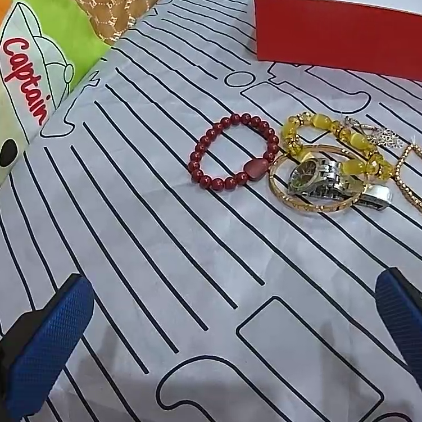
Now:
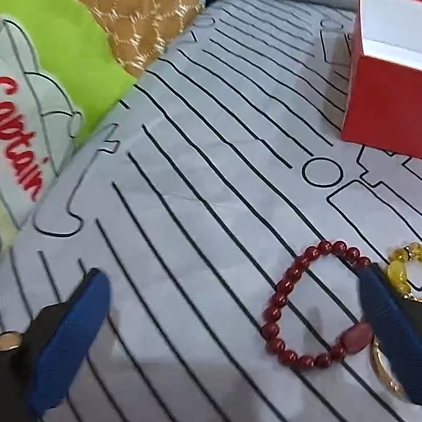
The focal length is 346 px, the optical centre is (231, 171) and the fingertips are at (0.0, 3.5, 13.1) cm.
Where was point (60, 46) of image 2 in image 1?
[55, 21]
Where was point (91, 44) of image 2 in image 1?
[77, 23]
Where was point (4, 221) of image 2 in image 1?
[19, 134]
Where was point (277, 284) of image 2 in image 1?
[199, 139]
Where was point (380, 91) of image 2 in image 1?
[274, 17]
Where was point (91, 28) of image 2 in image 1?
[76, 12]
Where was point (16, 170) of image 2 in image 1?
[28, 101]
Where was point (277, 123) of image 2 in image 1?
[210, 55]
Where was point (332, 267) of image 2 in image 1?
[240, 130]
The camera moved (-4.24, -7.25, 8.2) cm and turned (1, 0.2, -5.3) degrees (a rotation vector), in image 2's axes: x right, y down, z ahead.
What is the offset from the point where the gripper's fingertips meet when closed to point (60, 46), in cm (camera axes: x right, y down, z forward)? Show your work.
In image 1: (55, 21)
Lens distortion: too large to triangulate
Depth ~ 20.9 cm
Right of the camera ~ -11.9 cm
Down from the camera ~ -8.7 cm
From the fingertips = (right, down, depth) - fingertips = (-11.9, -8.7, 20.9) - (0.0, 3.5, 13.1) = (-11.9, -12.2, 7.8) cm
Between the fingers? no
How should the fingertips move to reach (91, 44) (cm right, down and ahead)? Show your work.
In image 1: (77, 23)
Lens distortion: too large to triangulate
Depth ~ 26.7 cm
Right of the camera ~ -12.0 cm
Down from the camera ~ -11.0 cm
From the fingertips = (right, down, depth) - fingertips = (-12.0, -11.0, 26.7) - (0.0, 3.5, 13.1) = (-12.0, -14.5, 13.6) cm
Between the fingers? no
